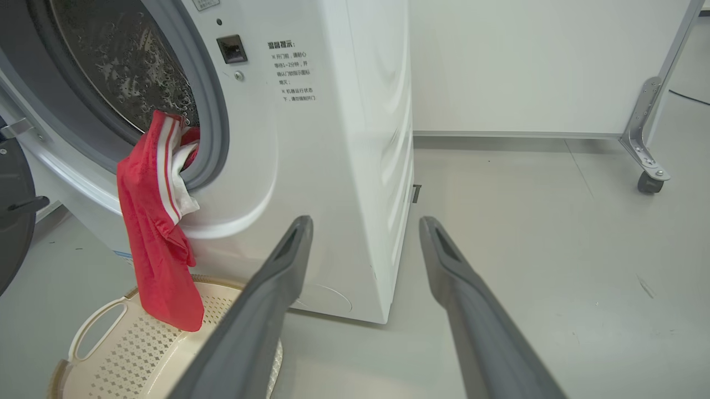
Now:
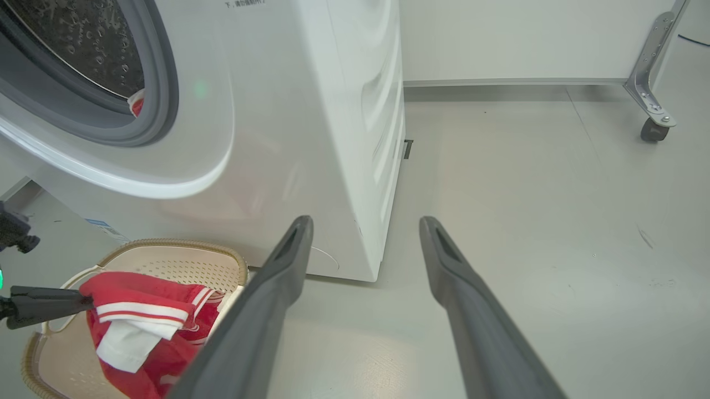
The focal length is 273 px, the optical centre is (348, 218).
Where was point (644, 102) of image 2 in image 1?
[639, 156]
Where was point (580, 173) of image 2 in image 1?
[580, 222]
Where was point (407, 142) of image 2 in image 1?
[415, 186]
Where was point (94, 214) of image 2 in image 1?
[123, 247]
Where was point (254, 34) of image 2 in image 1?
[303, 119]
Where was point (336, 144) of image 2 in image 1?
[361, 202]
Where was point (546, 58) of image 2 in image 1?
[544, 115]
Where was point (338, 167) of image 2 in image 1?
[361, 220]
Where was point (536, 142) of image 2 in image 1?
[537, 191]
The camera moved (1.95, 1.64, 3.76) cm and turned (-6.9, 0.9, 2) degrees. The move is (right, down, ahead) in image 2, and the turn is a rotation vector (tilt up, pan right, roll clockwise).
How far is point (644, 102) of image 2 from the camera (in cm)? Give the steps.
Match in image 1: (639, 156)
Lens distortion: too large to triangulate
Depth ≈ 64.0 cm
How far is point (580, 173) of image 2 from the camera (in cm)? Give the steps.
Match in image 1: (580, 222)
Lens distortion: too large to triangulate
Depth ≈ 60.1 cm
